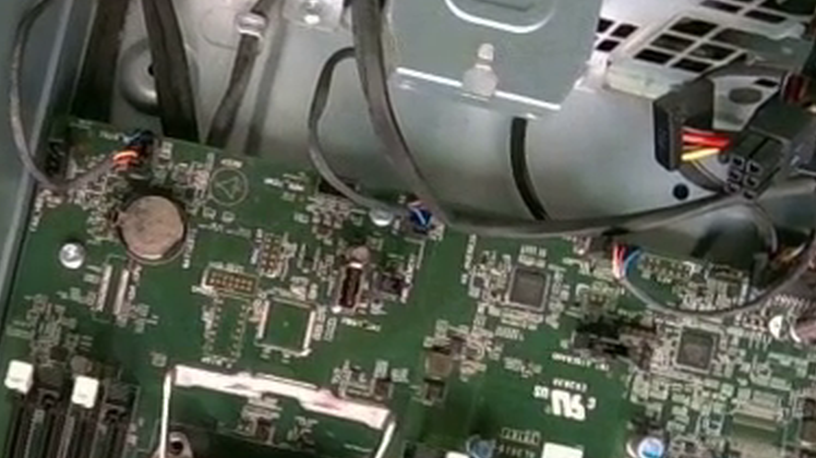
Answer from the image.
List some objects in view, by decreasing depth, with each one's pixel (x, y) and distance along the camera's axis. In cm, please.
- black cable: [321, 94], 28.9 cm
- black cable: [518, 147], 28.7 cm

